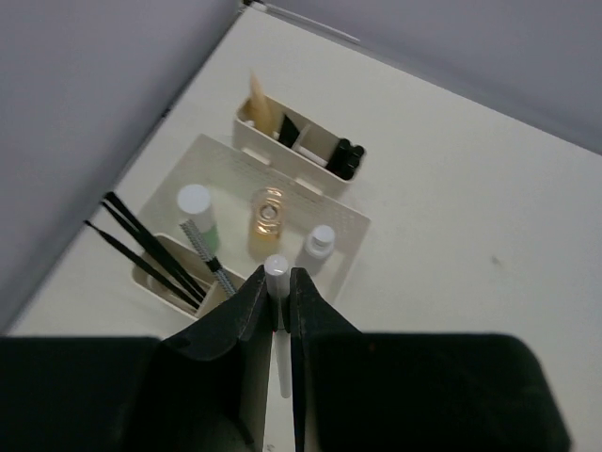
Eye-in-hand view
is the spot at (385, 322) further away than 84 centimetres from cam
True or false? False.
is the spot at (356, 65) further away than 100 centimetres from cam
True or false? False.
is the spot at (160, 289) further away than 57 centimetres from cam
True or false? False.
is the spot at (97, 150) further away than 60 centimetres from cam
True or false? False.
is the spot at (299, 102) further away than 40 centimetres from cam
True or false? True.
